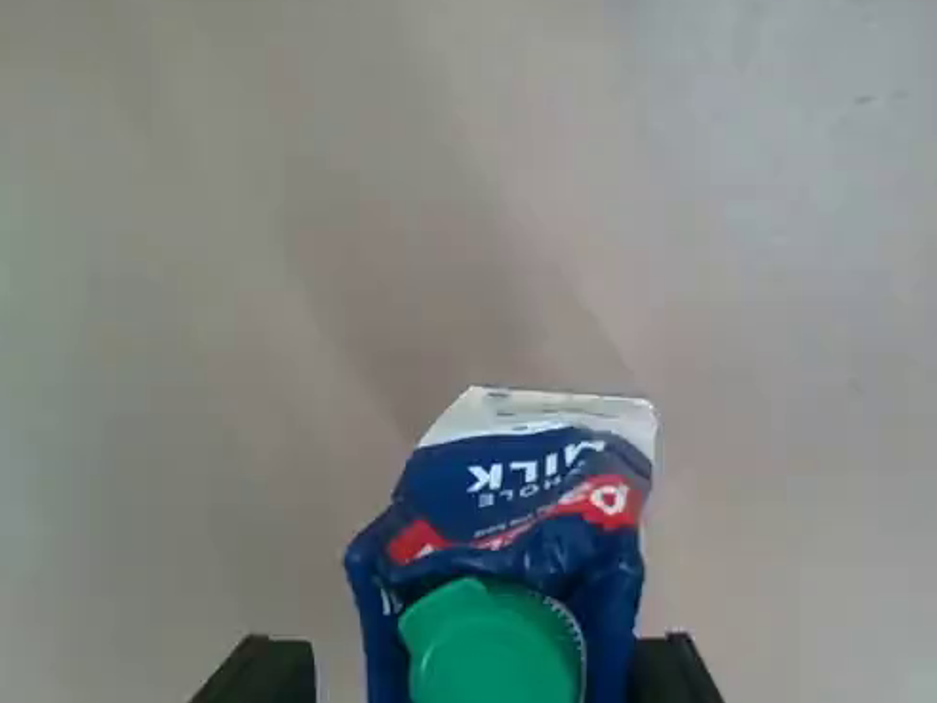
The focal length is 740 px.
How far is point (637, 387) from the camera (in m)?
0.303
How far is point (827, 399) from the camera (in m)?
0.295
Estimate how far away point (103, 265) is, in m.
0.315
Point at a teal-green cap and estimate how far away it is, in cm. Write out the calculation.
Position in the image: (498, 650)
Opposite edges: (411, 688), (584, 658)
Size in pixels = sqrt((584 - 411)**2 + (688 - 658)**2) = 176 px
Real size ~ 3.2 cm
Depth = focal length * real size / size in pixels = 740 * 3.2 / 176 = 13.5 cm
